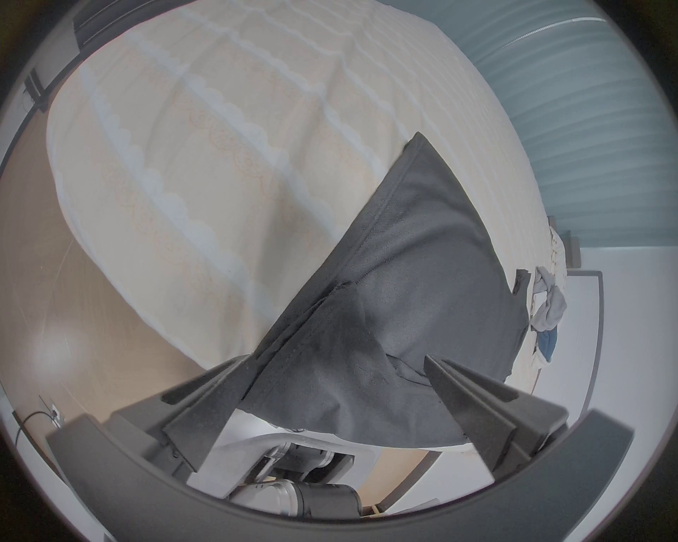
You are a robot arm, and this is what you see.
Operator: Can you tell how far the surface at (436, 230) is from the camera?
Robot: About 182 millimeters.
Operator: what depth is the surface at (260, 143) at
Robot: About 113 millimeters.
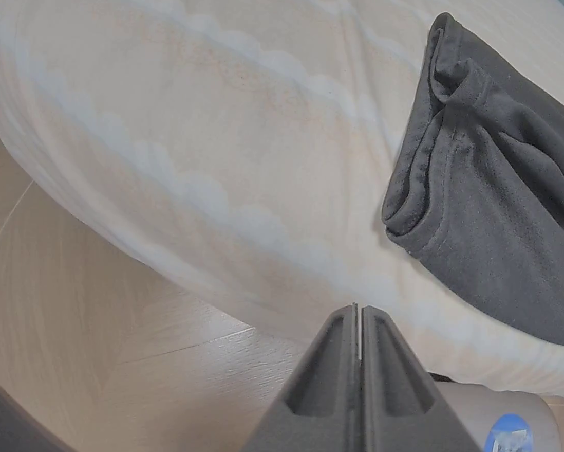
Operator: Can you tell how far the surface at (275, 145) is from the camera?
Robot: About 113 millimeters.
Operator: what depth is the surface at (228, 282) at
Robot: About 159 millimeters.
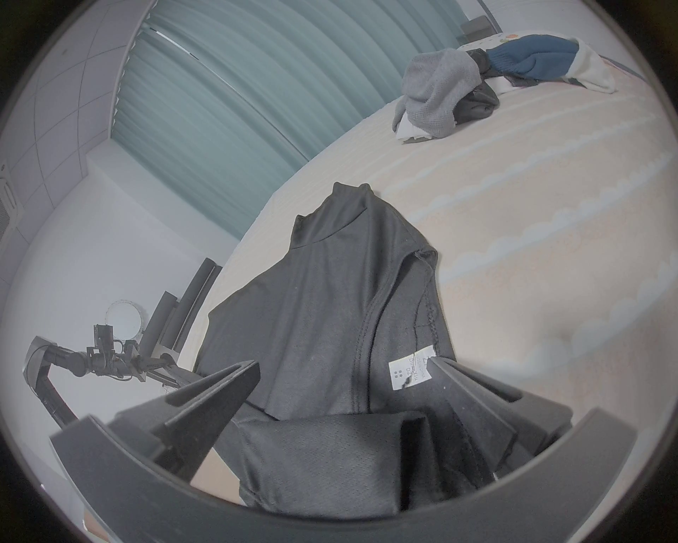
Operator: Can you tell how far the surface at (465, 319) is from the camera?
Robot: About 99 millimeters.
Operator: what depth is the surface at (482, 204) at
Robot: About 128 millimeters.
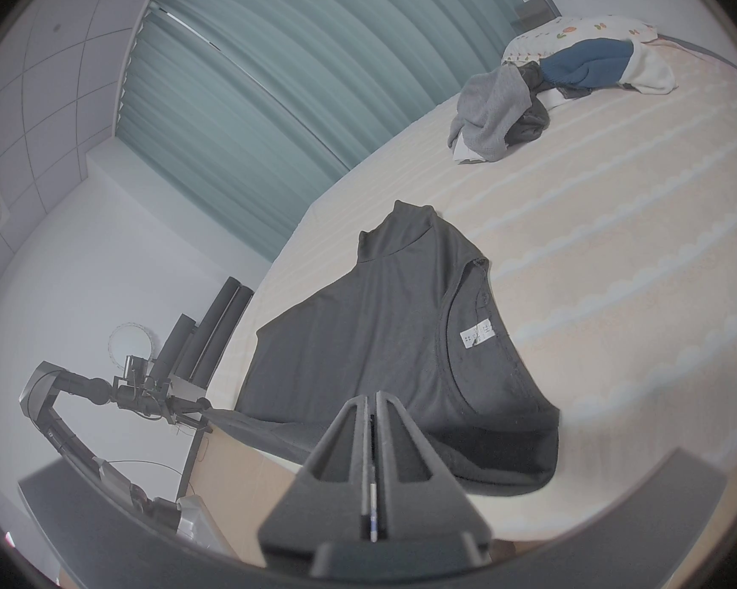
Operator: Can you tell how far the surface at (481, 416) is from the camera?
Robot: About 149 millimeters.
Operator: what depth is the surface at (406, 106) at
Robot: About 1107 millimeters.
